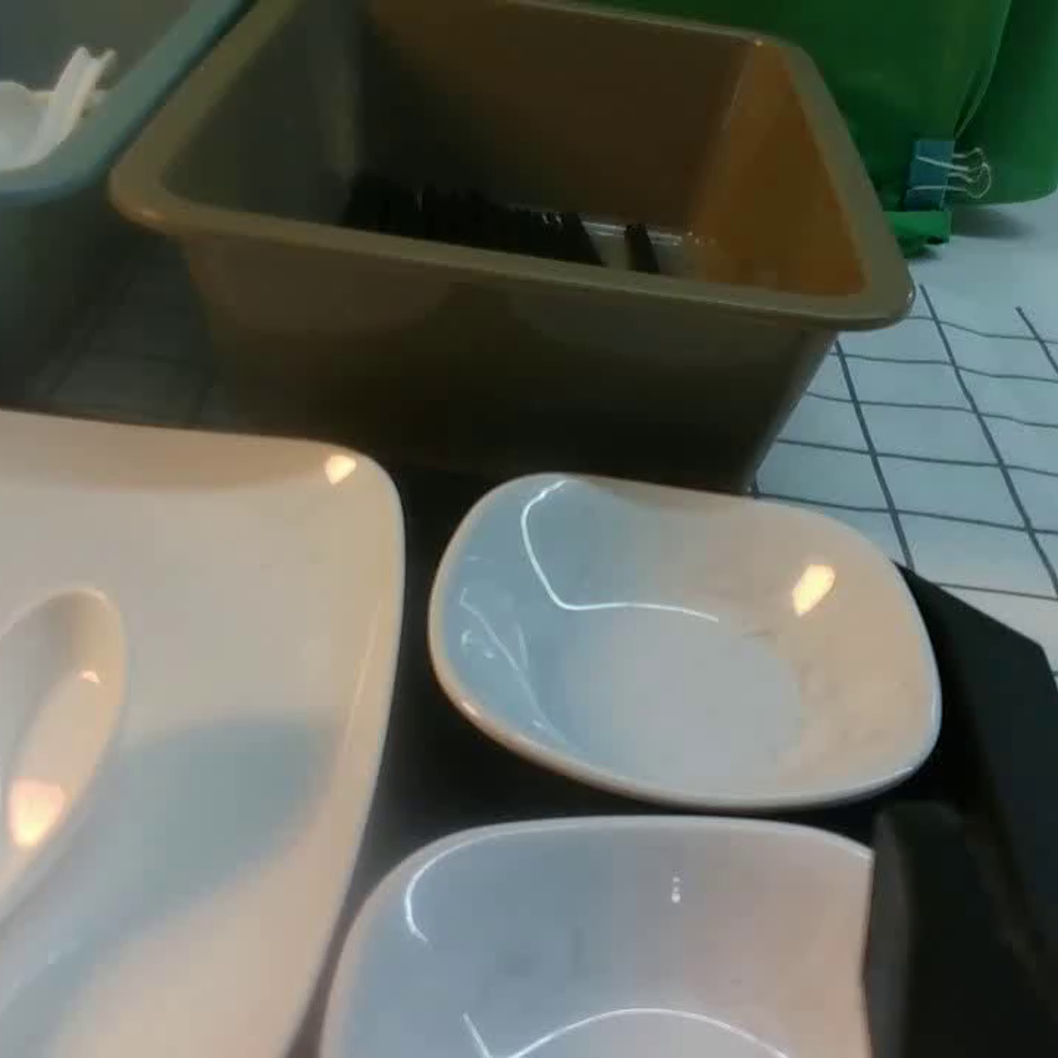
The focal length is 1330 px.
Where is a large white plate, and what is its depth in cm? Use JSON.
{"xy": [229, 531], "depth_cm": 37.6}
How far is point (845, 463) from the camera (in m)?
0.490
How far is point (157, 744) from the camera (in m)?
0.312
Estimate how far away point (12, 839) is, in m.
0.286
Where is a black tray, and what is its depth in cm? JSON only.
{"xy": [1007, 773], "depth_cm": 31.2}
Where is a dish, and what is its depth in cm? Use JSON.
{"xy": [679, 644], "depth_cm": 37.4}
